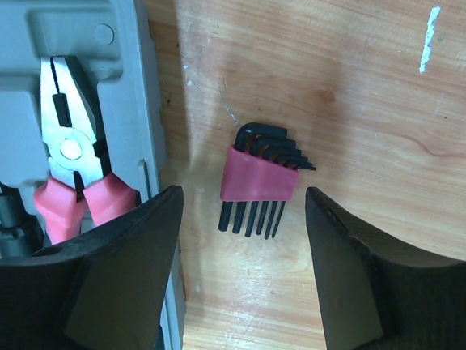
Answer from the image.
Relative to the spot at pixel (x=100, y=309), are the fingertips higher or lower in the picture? Higher.
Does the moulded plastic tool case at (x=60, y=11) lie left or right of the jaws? Left.
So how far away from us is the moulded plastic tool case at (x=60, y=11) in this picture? 12.3cm.
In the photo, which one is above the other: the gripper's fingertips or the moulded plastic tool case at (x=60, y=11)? The moulded plastic tool case at (x=60, y=11).
